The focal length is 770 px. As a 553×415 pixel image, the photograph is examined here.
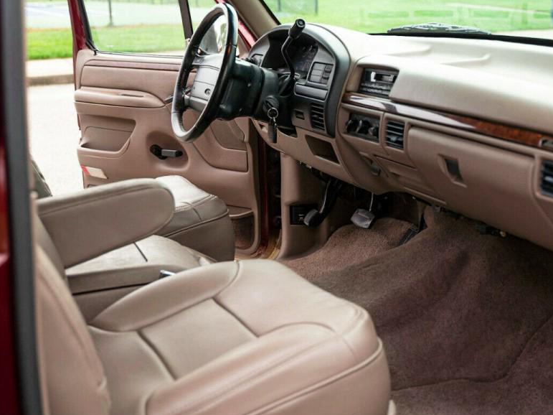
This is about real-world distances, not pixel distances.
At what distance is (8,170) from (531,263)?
193 centimetres

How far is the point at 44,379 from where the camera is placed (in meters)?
1.02

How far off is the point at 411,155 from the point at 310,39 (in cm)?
65

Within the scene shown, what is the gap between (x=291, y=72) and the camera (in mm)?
2690

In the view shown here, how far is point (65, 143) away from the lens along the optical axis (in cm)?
640

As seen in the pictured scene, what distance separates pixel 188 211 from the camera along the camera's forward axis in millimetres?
2552

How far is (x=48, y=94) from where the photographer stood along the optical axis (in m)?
8.55

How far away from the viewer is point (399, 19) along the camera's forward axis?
282 centimetres

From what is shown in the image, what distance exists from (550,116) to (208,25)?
1334mm

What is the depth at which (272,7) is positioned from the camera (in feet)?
10.1

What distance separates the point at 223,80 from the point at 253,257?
1.00 m

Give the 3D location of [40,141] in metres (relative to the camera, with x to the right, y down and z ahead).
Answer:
(-1.96, -0.55, 6.50)

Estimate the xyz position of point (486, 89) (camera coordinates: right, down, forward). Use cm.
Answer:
(52, -29, 187)

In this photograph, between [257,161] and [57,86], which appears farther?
[57,86]

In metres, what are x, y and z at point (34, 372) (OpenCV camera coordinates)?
(-0.31, 0.21, 1.00)

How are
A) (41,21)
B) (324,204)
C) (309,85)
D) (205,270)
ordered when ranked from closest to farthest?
(205,270)
(309,85)
(324,204)
(41,21)

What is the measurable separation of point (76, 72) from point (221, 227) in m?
1.44

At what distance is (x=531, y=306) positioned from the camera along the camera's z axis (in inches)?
93.6

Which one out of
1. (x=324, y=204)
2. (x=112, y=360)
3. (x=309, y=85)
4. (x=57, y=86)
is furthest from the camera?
(x=57, y=86)

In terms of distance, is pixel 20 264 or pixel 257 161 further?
pixel 257 161

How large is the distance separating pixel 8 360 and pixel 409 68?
1563 millimetres

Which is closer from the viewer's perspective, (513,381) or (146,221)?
(146,221)

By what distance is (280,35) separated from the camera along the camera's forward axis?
106 inches
